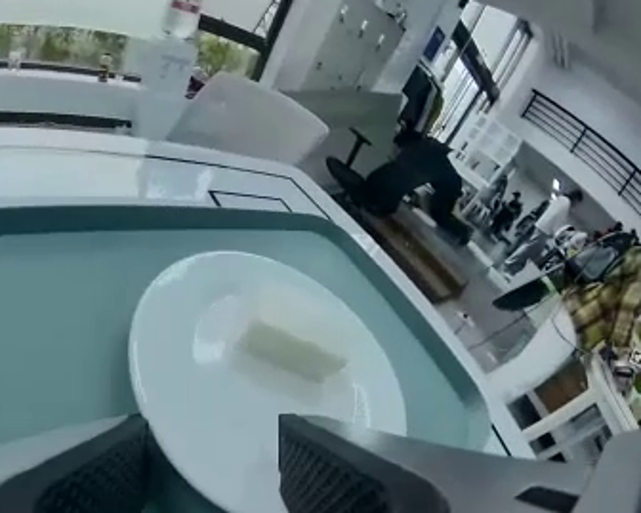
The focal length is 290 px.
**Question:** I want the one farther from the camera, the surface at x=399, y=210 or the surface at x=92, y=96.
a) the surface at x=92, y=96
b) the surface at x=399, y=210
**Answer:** b

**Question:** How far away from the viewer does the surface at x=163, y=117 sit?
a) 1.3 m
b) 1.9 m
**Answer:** b

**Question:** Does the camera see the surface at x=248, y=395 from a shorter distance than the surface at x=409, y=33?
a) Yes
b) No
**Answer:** a

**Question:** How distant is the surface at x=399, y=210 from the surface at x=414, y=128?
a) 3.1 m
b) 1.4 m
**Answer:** b

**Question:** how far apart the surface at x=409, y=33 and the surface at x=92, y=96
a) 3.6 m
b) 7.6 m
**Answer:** a

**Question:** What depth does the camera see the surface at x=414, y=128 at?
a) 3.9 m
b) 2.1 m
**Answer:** a

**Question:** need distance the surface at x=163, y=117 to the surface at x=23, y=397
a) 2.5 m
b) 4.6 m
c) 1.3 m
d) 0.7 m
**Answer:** a

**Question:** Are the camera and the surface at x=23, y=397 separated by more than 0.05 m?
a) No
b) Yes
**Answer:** b

